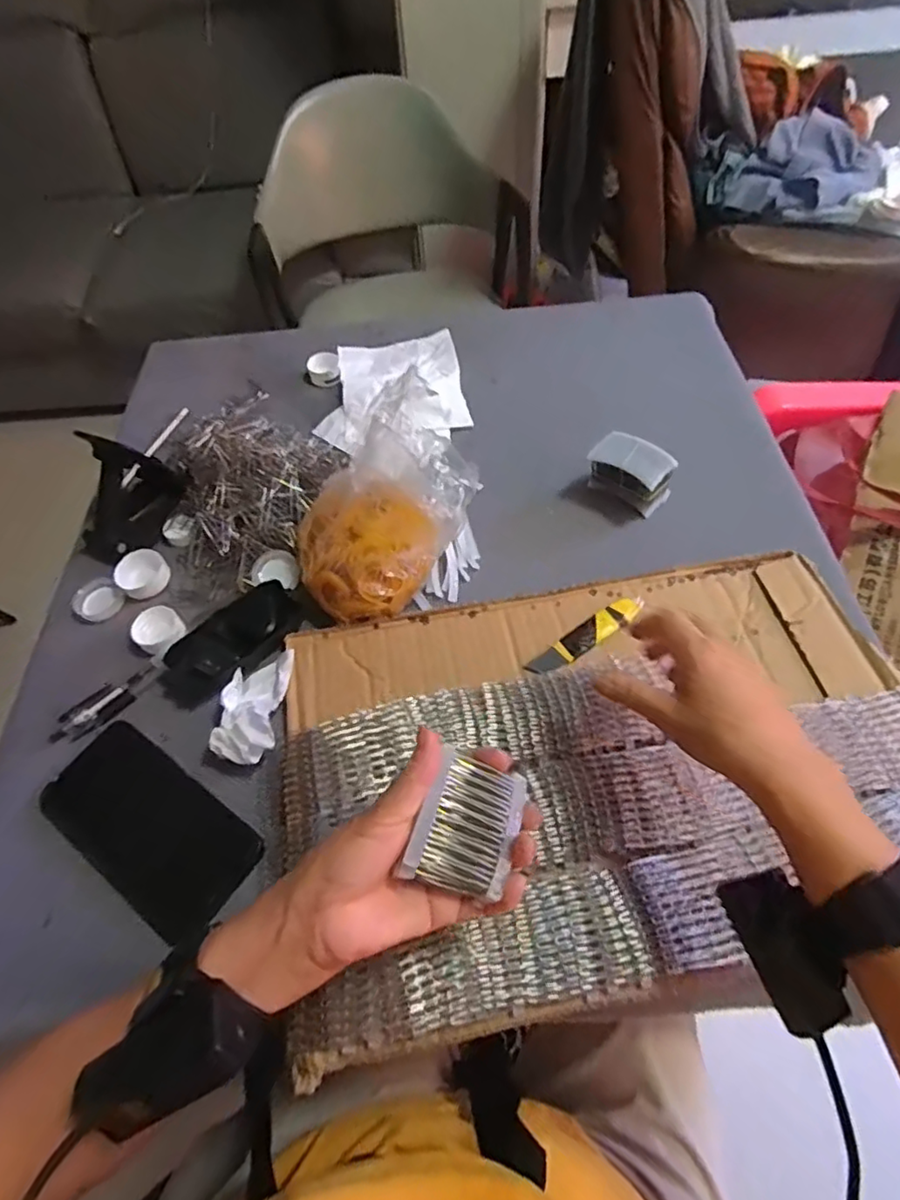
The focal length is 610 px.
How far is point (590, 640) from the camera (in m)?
0.480
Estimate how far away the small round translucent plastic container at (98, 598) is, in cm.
54.9
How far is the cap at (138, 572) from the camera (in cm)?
55.2
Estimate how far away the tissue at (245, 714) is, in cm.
45.2
